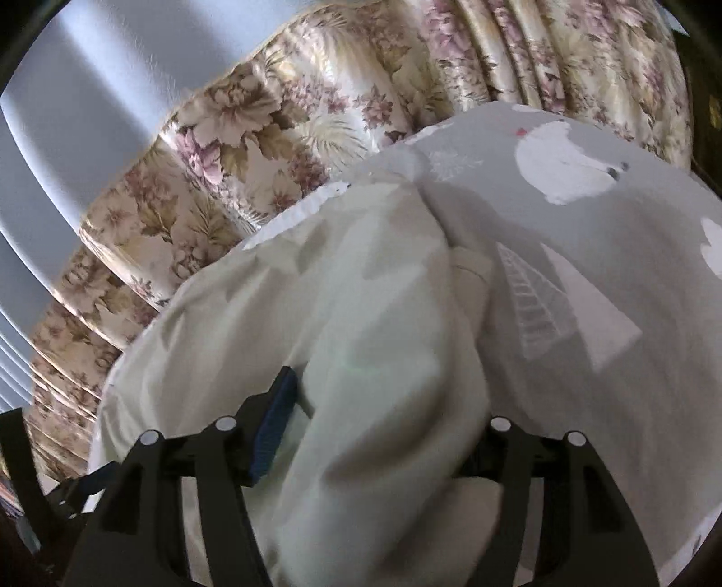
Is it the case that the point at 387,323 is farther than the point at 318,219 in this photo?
No

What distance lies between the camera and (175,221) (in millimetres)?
436

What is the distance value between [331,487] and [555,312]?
0.416 ft

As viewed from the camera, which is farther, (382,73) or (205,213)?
(205,213)

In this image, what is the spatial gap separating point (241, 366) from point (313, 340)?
46 mm

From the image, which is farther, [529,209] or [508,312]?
[529,209]

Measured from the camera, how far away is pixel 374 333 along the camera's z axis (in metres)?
0.105

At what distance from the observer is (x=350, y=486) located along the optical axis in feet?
0.214

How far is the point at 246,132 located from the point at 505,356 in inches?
18.07

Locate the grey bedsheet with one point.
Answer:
[609, 253]

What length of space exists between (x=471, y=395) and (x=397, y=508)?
0.047 metres

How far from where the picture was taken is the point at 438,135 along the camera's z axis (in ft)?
1.013

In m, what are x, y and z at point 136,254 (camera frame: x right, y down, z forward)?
(-0.402, -0.074, 0.370)

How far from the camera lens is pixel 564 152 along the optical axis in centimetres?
17.9

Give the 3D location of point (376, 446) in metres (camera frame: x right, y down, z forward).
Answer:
(0.004, 0.044, 0.073)

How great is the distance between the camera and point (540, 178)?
17.5 cm

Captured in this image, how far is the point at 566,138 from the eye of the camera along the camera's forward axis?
190 mm

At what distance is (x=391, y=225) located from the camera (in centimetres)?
15.2
